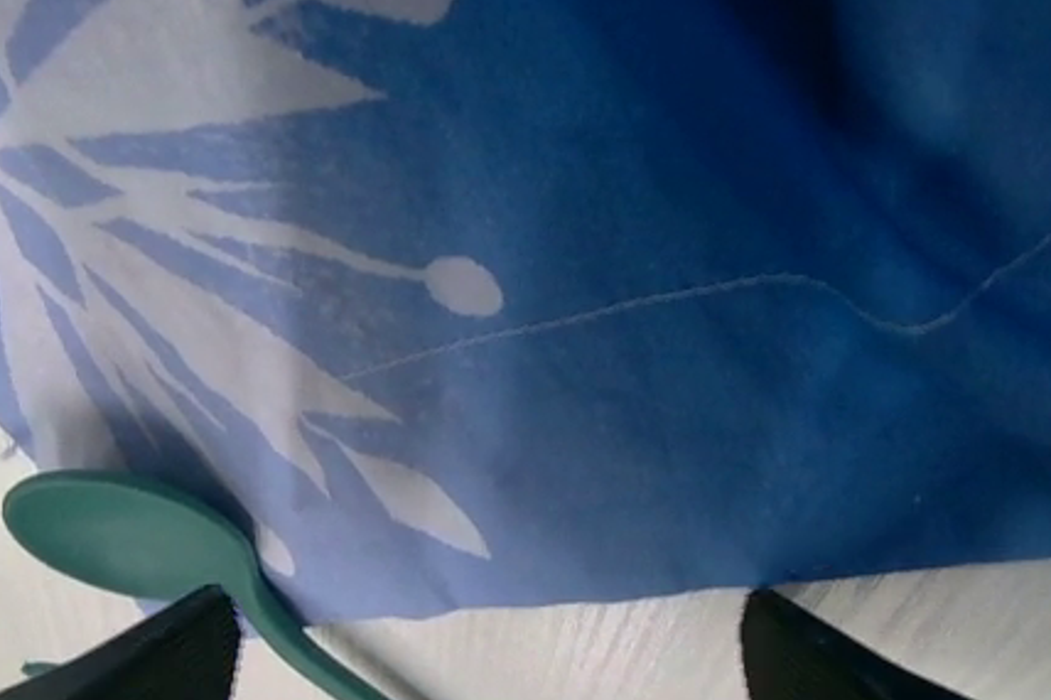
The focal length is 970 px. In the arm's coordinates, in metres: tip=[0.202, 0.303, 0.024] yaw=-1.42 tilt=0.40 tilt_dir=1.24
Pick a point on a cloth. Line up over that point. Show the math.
Cloth: at (543, 251)
Going straight down, the gripper lands at: (511, 556)
Offset right in the image ≈ 0.003 m
Offset up in the image ≈ 0.056 m
Image right, in the arm's axes = (cos(yaw), sin(yaw)) = (cos(-1.42), sin(-1.42)) = (0.150, -0.989)
Image up, in the arm's axes = (-sin(yaw), cos(yaw)) = (0.989, 0.150)
Move = offset right * image right + offset up * image up = 0.003 * (0.150, -0.989) + 0.056 * (0.989, 0.150) = (0.056, 0.005) m
New position = tip + move = (0.202, 0.303) + (0.056, 0.005) = (0.258, 0.308) m
Distance to move = sqrt(0.056^2 + 0.005^2) = 0.056 m
Lined up already (within 0.02 m)? 0.056 >= 0.02, so no
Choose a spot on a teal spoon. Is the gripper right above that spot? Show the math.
Teal spoon: at (124, 534)
Going straight down, the gripper lands at: (511, 556)
Offset right in the image ≈ -0.070 m
Offset up in the image ≈ -0.008 m (measured parallel to the ground, though from here the point appears above the landing spot)
Image right, in the arm's axes = (cos(yaw), sin(yaw)) = (cos(-1.42), sin(-1.42)) = (0.150, -0.989)
Image up, in the arm's axes = (-sin(yaw), cos(yaw)) = (0.989, 0.150)
Move = offset right * image right + offset up * image up = -0.070 * (0.150, -0.989) + (-0.008) * (0.989, 0.150) = (-0.018, 0.068) m
New position = tip + move = (0.202, 0.303) + (-0.018, 0.068) = (0.184, 0.371) m
Distance to move = sqrt((-0.018)^2 + 0.068^2) = 0.070 m
Lined up (within 0.02 m)? 0.070 >= 0.02, so no
